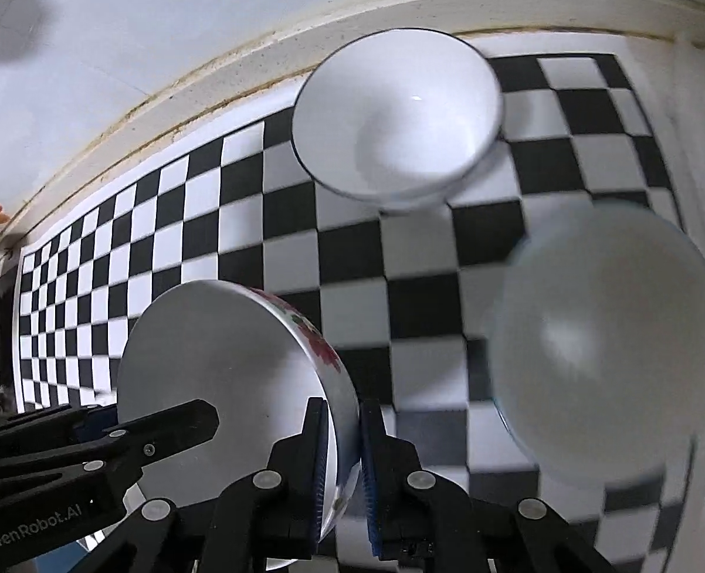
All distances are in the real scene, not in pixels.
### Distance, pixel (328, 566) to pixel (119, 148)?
Approximately 47.4 centimeters

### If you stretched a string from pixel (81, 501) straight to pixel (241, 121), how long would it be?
Approximately 30.3 centimeters

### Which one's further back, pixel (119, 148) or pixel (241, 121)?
Pixel (119, 148)

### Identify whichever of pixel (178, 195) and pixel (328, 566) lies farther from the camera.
Pixel (178, 195)

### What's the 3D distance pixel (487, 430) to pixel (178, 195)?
Approximately 31.9 centimeters

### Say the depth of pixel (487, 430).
Approximately 18.5 centimeters

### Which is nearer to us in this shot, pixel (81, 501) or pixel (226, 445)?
Pixel (81, 501)

